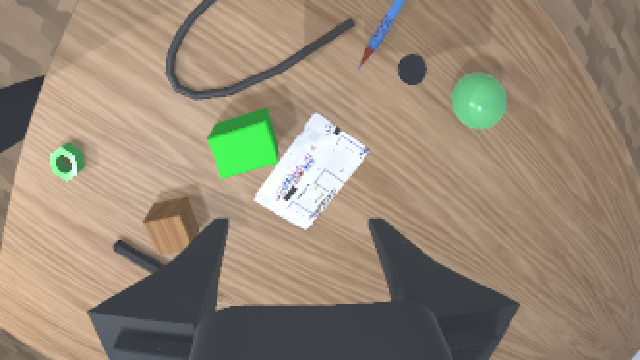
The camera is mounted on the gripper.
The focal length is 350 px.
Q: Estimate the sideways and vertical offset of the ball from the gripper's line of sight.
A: 13.0 cm right and 3.7 cm up, roughly.
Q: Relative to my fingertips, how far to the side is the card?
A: It comes to 1.7 cm right.
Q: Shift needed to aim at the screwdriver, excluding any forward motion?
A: Jog 13.1 cm left and 10.9 cm down.
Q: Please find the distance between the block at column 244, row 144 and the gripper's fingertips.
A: That's about 8.8 cm.
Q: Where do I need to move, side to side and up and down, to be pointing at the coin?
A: The move is 9.1 cm right and 5.0 cm up.
